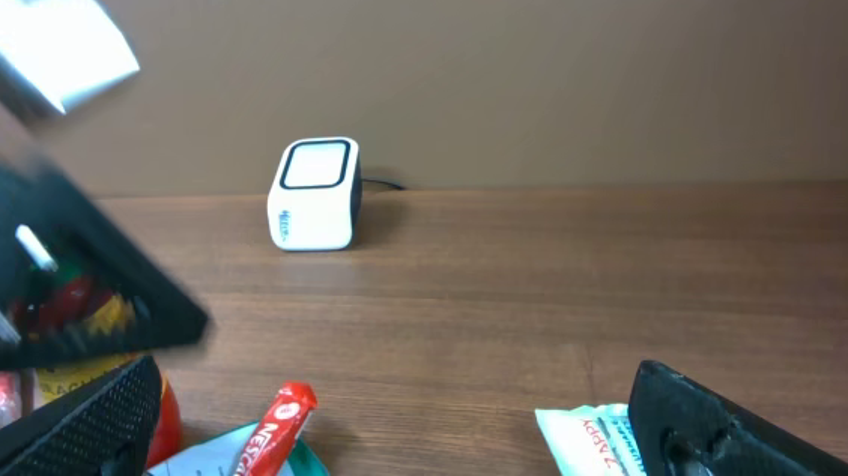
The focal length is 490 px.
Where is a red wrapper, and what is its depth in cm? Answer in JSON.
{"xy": [268, 448], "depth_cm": 26.8}
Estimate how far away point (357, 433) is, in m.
0.310
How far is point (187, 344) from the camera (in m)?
0.166
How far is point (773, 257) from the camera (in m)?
0.436
